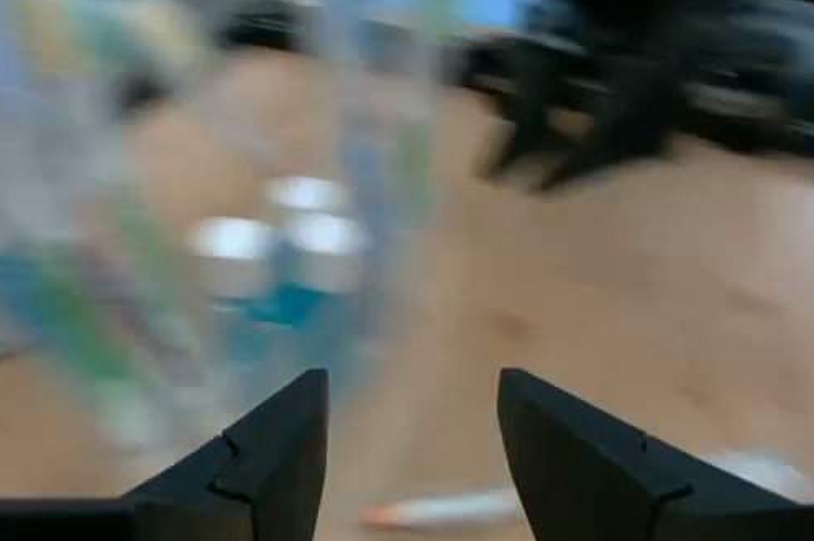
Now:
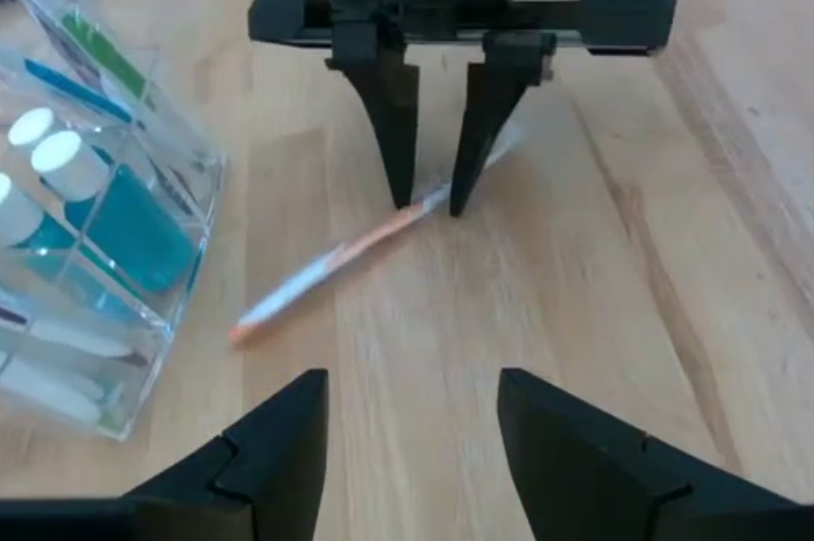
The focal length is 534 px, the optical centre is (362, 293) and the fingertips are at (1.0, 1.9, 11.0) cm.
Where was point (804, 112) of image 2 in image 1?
out of view
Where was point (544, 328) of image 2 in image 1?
out of view
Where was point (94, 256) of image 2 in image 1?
[286, 348]
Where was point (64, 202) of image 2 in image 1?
[285, 282]
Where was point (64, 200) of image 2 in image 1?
[287, 280]
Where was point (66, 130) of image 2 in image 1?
[352, 222]
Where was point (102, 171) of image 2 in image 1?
[352, 279]
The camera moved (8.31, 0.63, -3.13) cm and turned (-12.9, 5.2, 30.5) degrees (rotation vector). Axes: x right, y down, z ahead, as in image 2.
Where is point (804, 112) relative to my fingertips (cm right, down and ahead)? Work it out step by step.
Match in image 1: out of view, so can't triangulate
Depth ≈ 25.1 cm
Right of the camera ≈ 21.2 cm
Down from the camera ≈ -8.7 cm
From the fingertips = (right, down, depth) - fingertips = (21.2, -8.7, 25.1) - (1.0, 1.9, 11.0) = (20.2, -10.6, 14.1) cm
If I closed now, would that point be between the fingertips? no
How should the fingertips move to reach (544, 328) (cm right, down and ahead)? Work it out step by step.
Match in image 1: out of view, so can't triangulate
Depth ≈ 22.9 cm
Right of the camera = (x - centre x) * depth / focal length = (544 - 362) * 22.9 / 534 = 7.8 cm
Down from the camera = (y - centre y) * depth / focal length = (328 - 293) * 22.9 / 534 = 1.5 cm
From the fingertips = (right, down, depth) - fingertips = (7.8, 1.5, 22.9) - (1.0, 1.9, 11.0) = (6.8, -0.4, 11.9) cm
If I closed now, would that point be between the fingertips? no
